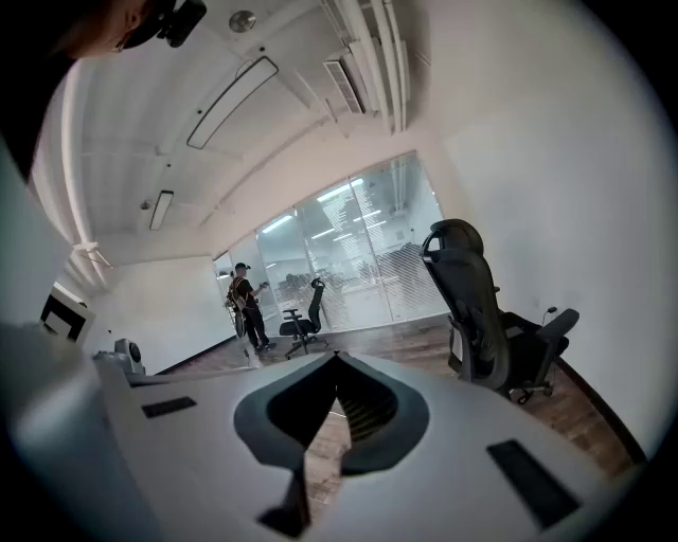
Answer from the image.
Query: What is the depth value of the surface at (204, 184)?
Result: That's 241.6 cm.
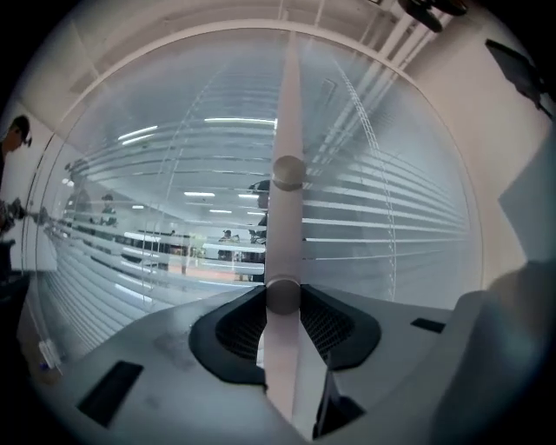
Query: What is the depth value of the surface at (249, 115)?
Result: That's 15.8 cm.
